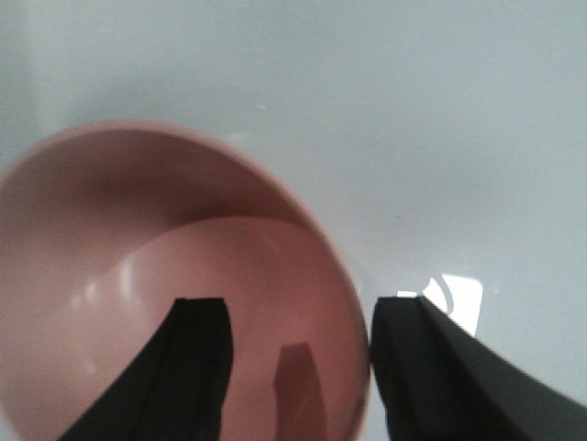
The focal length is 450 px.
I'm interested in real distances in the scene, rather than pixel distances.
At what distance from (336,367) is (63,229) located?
0.107 metres

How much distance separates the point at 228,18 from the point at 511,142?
121 mm

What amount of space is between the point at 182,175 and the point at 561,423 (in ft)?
0.431

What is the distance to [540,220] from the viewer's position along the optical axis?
17.7 centimetres

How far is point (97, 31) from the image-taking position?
193 millimetres

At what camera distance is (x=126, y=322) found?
182 millimetres

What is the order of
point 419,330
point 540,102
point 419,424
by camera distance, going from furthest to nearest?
point 540,102 > point 419,330 > point 419,424

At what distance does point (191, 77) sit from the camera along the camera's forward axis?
0.621 ft

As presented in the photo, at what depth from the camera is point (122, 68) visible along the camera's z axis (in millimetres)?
193

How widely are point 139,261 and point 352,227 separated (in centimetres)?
8.9

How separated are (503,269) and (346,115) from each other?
8.8 centimetres

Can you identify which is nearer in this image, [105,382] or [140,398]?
[140,398]

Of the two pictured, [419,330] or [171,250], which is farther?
[171,250]

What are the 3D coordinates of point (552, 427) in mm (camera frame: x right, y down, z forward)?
(37, 31, 64)

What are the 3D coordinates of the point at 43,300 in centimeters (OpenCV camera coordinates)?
(-9.0, 3.3, 16.5)

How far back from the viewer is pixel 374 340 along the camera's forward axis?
110mm

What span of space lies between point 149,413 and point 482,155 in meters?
0.152

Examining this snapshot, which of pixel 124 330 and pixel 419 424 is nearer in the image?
pixel 419 424

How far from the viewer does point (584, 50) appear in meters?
0.167

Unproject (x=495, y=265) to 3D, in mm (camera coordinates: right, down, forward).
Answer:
(82, 22, 182)

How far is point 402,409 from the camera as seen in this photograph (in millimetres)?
84

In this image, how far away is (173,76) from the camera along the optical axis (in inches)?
7.50

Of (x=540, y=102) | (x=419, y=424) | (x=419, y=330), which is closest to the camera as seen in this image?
(x=419, y=424)
